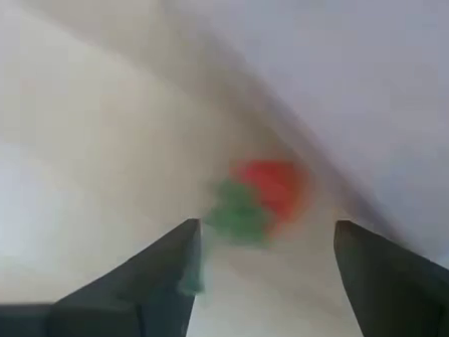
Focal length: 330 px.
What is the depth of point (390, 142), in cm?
9.3
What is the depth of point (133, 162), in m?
0.12
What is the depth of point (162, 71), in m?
0.11
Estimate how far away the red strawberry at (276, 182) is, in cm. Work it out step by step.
Actual size ≈ 2.3 cm
Endpoints: (258, 159), (298, 210)
Size in the image = √((298 - 258)² + (210 - 159)²) = 65 px
Distance = focal length × actual size / size in the image = 330 × 2.3 / 65 = 11.7 cm
